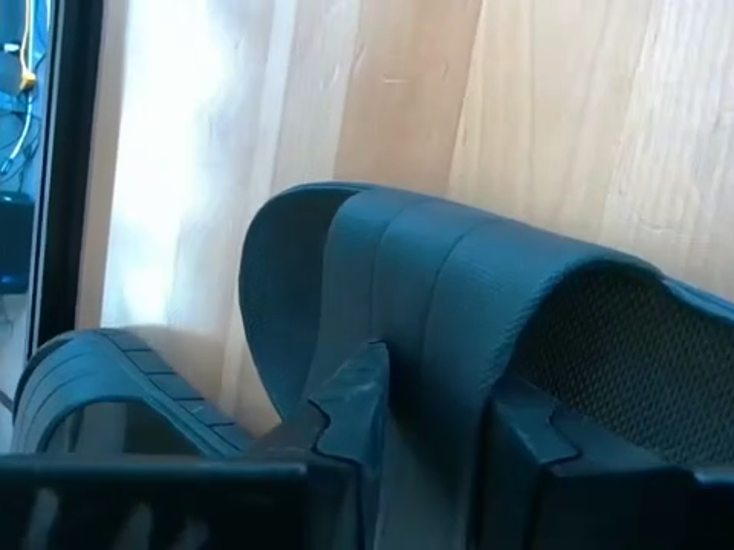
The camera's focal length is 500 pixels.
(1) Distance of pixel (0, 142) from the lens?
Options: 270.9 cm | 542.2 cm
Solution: 270.9 cm
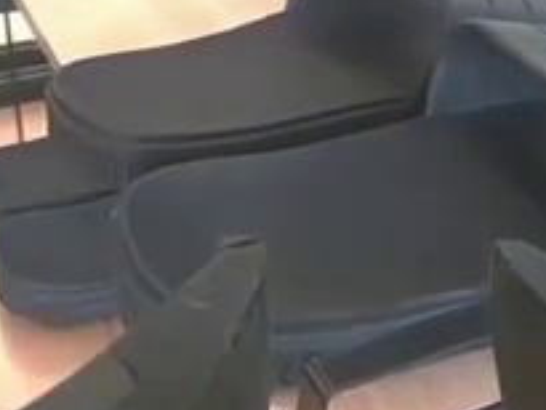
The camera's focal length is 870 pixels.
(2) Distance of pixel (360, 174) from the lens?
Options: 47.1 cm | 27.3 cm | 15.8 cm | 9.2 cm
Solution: 27.3 cm
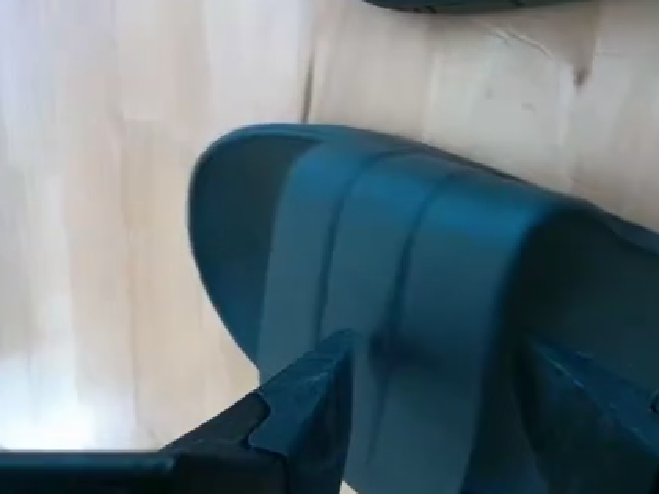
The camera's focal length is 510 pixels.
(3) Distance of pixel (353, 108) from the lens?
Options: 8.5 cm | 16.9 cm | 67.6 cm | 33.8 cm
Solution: 16.9 cm
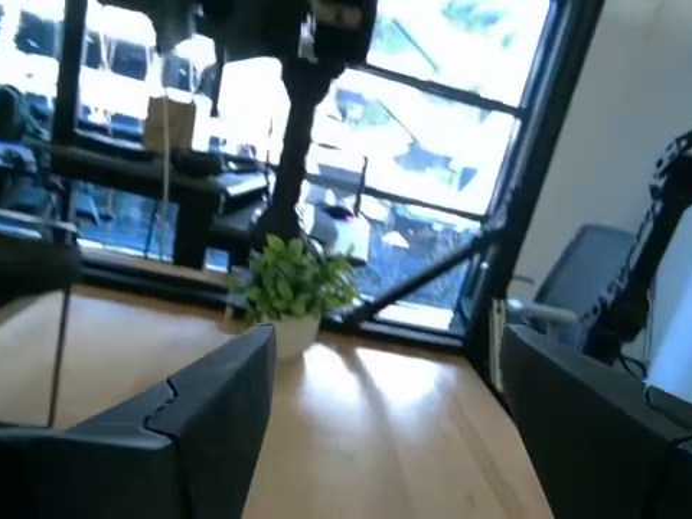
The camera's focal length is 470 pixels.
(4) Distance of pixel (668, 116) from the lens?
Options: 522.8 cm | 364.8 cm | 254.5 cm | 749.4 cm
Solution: 254.5 cm
